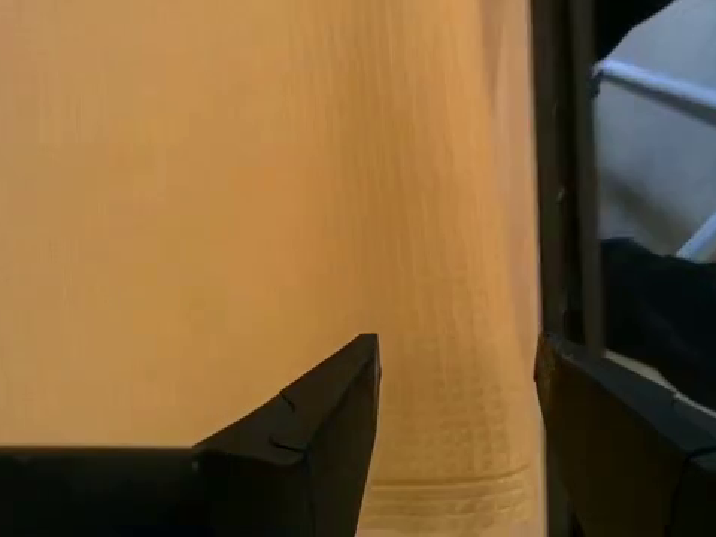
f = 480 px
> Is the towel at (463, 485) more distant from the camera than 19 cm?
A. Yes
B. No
B
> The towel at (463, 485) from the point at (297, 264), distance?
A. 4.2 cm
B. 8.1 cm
B
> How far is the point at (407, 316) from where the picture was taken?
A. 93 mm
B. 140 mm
B
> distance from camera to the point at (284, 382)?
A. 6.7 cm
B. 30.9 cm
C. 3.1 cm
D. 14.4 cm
D
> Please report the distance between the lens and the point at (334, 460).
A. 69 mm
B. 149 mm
A
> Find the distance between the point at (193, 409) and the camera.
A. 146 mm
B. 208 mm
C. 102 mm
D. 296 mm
A
